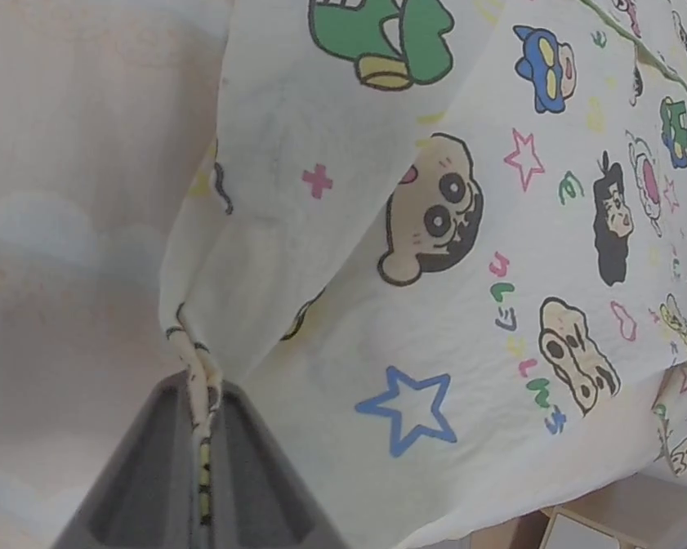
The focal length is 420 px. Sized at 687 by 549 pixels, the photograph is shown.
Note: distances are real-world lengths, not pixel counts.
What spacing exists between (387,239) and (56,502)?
11.9 centimetres

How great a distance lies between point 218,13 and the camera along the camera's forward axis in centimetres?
10.6

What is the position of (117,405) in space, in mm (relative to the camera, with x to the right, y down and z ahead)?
(-56, 37, 102)

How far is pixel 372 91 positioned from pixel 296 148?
0.03 m

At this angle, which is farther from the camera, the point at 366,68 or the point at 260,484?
the point at 366,68

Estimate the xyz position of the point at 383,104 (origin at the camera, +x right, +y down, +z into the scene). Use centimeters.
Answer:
(1.1, -4.0, 10.1)

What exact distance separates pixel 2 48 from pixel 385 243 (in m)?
0.12

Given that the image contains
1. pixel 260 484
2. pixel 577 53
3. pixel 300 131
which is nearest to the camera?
pixel 260 484

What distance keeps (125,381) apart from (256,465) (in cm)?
5.1

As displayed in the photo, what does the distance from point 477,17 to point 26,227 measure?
0.15 m

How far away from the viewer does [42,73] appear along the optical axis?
8.2 cm

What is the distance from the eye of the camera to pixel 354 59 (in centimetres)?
9.7

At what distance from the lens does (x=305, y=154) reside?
0.09 m

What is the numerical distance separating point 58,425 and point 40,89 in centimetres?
9.1

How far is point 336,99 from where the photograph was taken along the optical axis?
9.5 centimetres

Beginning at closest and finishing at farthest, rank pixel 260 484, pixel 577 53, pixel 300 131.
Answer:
pixel 260 484, pixel 300 131, pixel 577 53

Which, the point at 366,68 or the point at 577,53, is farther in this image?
the point at 577,53

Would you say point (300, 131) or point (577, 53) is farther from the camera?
point (577, 53)

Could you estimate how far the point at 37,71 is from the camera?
0.08 metres

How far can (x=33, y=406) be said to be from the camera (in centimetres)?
9.1

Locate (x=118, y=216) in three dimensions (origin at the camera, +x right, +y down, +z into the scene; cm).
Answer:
(-5.7, -1.3, 9.7)

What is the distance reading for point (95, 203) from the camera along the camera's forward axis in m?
0.09

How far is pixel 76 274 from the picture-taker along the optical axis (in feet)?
0.30
